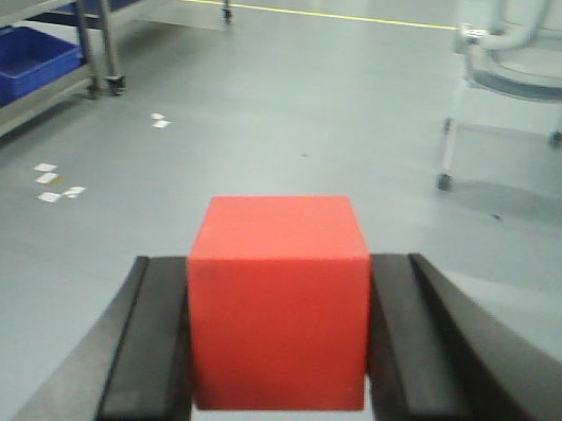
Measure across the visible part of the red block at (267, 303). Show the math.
Actual size ≈ 3.2 cm
Edges: (190, 303), (368, 303)
Size in the image = 368 − 190 = 178 px
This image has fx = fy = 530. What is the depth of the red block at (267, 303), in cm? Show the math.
Depth = focal length × actual size ÷ size in the image = 530 × 3.2 ÷ 178 = 9.5 cm
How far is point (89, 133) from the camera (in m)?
2.308
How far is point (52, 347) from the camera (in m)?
1.308
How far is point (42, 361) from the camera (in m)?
1.274
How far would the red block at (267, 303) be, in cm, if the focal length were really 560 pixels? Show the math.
Depth = focal length × actual size ÷ size in the image = 560 × 3.2 ÷ 178 = 10.1 cm
